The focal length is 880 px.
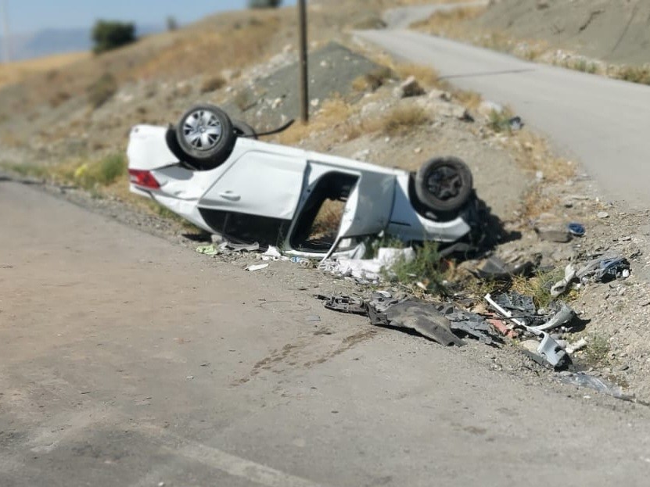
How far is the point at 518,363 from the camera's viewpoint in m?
6.45

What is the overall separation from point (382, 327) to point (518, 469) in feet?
9.14

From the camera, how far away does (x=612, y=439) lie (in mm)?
4928

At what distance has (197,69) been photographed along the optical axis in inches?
1220

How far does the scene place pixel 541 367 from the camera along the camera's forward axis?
6574mm

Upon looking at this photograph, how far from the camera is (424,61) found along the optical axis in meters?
23.3

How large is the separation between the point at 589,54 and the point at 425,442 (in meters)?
14.8

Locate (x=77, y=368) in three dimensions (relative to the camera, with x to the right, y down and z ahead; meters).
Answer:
(-1.70, 0.86, 6.25)

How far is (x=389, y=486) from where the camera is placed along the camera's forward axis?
442cm

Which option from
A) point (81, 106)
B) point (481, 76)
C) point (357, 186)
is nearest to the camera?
point (357, 186)

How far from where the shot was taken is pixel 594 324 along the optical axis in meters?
7.46

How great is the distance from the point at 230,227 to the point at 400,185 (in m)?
1.97

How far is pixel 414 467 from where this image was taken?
15.2 feet

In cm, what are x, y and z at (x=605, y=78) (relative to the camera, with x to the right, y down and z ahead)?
(599, -354, 1852)

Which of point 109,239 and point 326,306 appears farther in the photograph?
point 109,239

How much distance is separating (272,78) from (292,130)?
4.39 m

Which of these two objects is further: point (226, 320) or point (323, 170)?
point (323, 170)

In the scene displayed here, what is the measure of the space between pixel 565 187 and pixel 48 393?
25.3 feet

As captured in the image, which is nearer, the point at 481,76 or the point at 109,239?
the point at 109,239

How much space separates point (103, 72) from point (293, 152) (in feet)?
143

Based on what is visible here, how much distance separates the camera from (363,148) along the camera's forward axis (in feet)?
48.7

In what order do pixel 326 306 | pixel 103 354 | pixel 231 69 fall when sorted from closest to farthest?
pixel 103 354
pixel 326 306
pixel 231 69

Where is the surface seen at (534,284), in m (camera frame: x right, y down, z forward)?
(2.10, 0.41, 8.70)
